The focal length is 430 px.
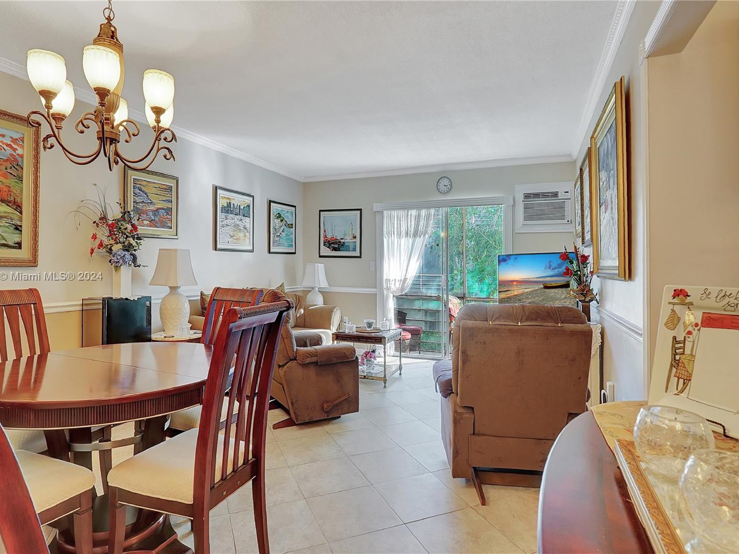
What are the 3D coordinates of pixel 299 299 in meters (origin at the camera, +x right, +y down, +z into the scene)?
(-0.97, 0.31, 5.89)

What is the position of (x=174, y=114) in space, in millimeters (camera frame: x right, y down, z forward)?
(-1800, -1500, 3891)

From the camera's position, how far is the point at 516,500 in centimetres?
229

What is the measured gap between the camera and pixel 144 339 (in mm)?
3455

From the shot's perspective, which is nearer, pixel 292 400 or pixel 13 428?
pixel 13 428

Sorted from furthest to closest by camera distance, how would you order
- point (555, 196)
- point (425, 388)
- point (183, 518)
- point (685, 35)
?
point (555, 196) → point (425, 388) → point (183, 518) → point (685, 35)

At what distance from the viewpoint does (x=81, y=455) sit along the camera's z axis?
69.4 inches

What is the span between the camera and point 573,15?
2.47 meters

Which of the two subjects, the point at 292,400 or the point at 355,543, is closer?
the point at 355,543

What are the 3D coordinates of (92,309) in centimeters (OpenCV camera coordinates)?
(-223, 26, 336)

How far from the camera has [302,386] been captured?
3292 mm

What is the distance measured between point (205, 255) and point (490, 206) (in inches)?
146

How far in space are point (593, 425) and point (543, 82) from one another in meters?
3.15

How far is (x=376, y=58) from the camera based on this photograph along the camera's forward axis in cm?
291

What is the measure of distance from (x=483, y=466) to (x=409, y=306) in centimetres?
395

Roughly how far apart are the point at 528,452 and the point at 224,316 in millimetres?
1838

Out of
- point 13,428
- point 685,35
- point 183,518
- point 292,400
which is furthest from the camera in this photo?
point 292,400

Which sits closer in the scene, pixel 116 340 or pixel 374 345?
pixel 116 340

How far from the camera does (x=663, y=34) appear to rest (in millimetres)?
1734

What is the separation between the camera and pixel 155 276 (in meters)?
3.69

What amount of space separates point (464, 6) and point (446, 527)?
2.68 m

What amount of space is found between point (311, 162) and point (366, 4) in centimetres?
360

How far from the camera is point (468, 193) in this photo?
234 inches
